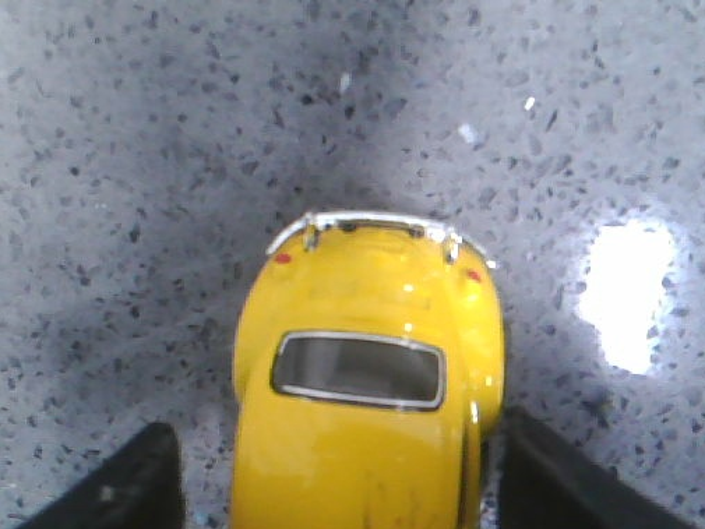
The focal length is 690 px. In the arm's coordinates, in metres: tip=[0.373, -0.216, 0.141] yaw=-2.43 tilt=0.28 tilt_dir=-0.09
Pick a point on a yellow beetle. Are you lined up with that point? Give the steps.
Yellow beetle: at (369, 349)
Where the gripper would land: (332, 502)
Offset right in the image ~ 0.006 m
Offset up in the image ~ 0.029 m
Image right, in the arm's axes = (cos(yaw), sin(yaw)) = (cos(-2.43), sin(-2.43)) = (-0.757, -0.653)
Image up, in the arm's axes = (-sin(yaw), cos(yaw)) = (0.653, -0.757)
Move = offset right * image right + offset up * image up = 0.006 * (-0.757, -0.653) + 0.029 * (0.653, -0.757) = (0.014, -0.026) m
Goal = tip + move = (0.373, -0.216) + (0.014, -0.026) = (0.387, -0.242) m
Length of the move = sqrt(0.014**2 + (-0.026)**2) = 0.030 m
Lined up (within 0.02 m)? 0.030 >= 0.02, so no
